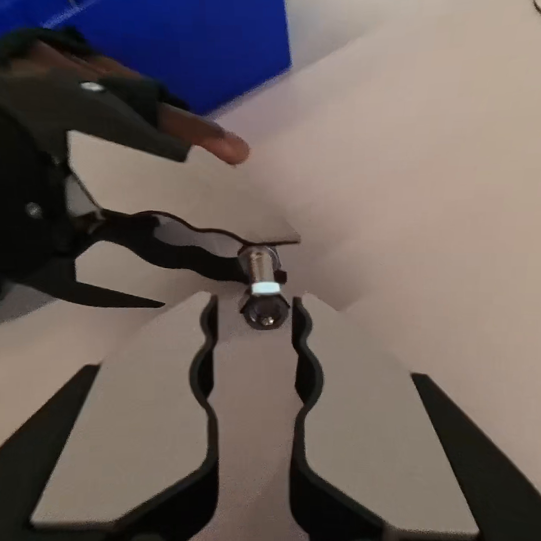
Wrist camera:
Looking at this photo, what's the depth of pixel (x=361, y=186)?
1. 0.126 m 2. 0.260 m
2
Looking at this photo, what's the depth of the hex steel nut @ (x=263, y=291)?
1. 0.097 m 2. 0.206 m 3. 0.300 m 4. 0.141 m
4
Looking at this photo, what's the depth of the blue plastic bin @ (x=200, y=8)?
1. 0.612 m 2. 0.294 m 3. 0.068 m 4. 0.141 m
2
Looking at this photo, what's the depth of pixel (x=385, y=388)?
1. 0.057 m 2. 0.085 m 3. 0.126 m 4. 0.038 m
2
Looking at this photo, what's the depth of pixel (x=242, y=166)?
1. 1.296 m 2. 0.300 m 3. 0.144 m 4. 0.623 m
2
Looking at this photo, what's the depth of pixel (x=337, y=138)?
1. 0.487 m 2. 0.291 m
2
